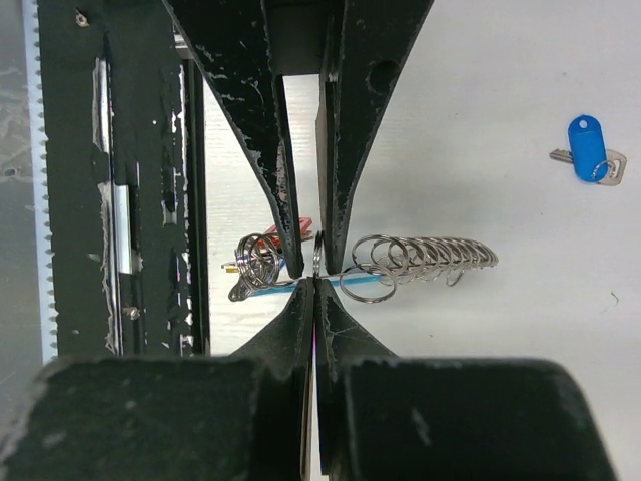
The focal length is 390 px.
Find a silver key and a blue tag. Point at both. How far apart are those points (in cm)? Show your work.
Silver key: at (617, 160), depth ≈ 28.0 cm
Blue tag: at (584, 130), depth ≈ 27.9 cm
Offset in the image plane ≈ 3.3 cm
Depth offset = 28.0 − 27.9 = 0.1 cm
Distance = √(offset in the image plane² + depth offset²) = √(3.3² + 0.1²) = 3.3 cm
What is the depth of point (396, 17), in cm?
8.4
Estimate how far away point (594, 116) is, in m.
0.280
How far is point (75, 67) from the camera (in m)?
0.301
